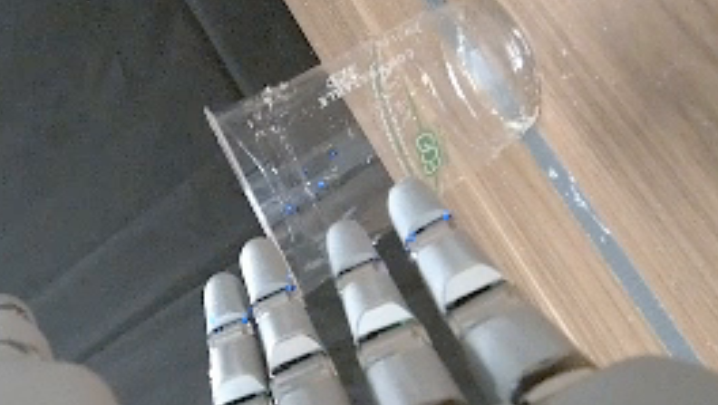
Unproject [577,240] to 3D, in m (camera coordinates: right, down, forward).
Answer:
(0.097, 0.019, 0.308)

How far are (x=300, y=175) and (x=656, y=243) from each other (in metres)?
0.132

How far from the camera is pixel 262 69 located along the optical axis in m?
0.636

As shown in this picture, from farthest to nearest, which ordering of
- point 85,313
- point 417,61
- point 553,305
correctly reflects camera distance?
point 85,313 > point 553,305 > point 417,61

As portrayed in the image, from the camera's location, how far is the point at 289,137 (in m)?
0.245

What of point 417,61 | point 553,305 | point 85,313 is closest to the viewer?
point 417,61

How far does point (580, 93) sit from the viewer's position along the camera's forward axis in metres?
0.253

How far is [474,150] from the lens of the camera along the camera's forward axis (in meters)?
0.275

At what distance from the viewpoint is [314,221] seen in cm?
24.1

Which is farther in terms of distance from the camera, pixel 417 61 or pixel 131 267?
pixel 131 267

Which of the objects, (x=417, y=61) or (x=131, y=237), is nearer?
(x=417, y=61)

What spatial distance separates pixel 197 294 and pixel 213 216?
2.92 inches

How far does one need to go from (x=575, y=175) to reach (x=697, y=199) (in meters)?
0.065

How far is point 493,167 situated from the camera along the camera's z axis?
0.354 metres

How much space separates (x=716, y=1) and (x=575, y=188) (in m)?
0.114

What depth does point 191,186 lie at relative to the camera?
1.955ft

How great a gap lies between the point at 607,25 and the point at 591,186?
7.0cm

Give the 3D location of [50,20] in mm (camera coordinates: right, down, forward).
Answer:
(-367, -200, 694)

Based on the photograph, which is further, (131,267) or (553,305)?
(131,267)

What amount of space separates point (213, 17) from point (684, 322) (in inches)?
21.35

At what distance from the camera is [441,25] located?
274 mm

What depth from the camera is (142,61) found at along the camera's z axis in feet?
2.154

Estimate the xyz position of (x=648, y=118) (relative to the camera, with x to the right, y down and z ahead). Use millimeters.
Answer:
(88, -22, 224)
